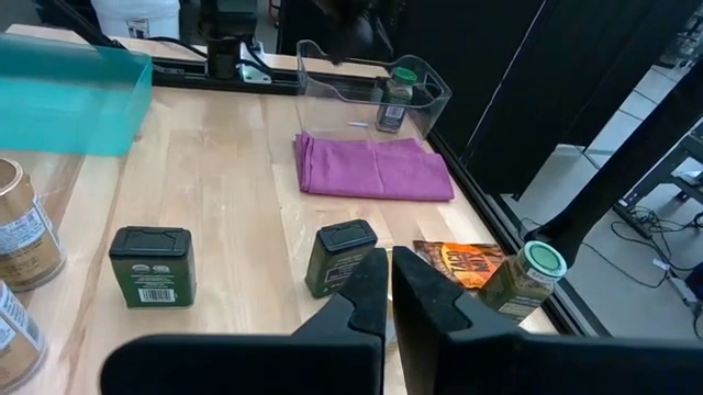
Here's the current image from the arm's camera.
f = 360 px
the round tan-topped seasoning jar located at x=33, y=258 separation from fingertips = 34.7 cm
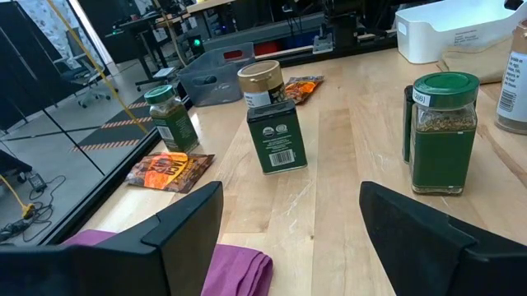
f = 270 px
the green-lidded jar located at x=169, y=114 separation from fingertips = 34.3 cm
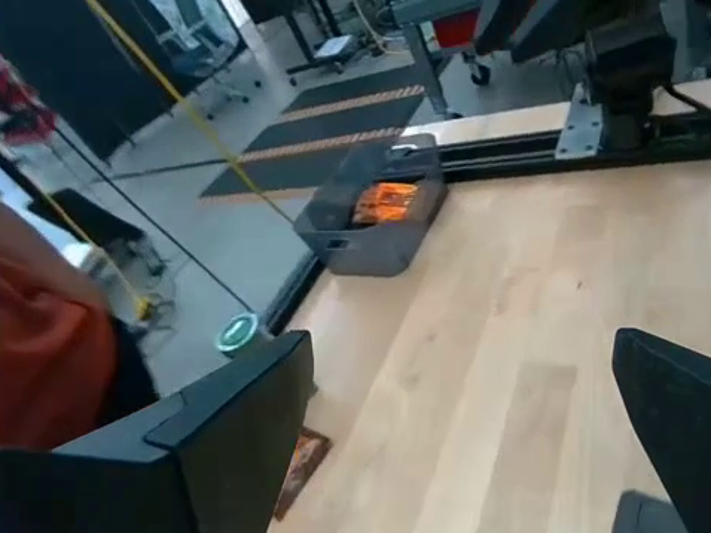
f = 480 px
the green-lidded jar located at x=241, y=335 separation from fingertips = 36.4 cm
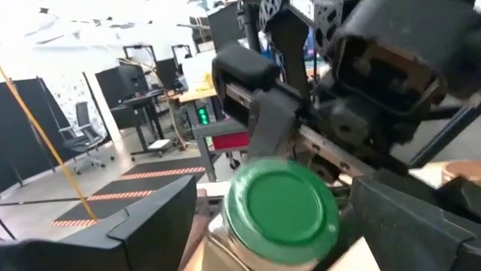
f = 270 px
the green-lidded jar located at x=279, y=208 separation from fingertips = 1.2 cm
